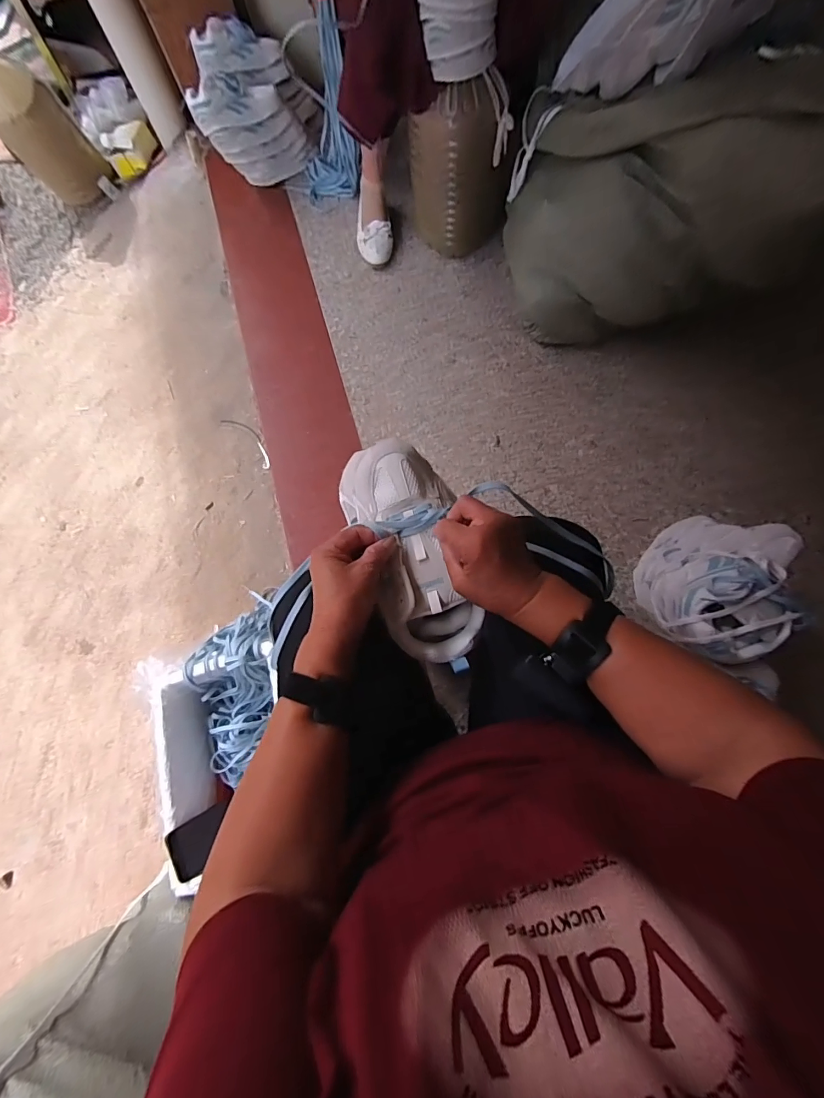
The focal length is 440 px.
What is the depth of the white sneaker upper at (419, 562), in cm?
47.3
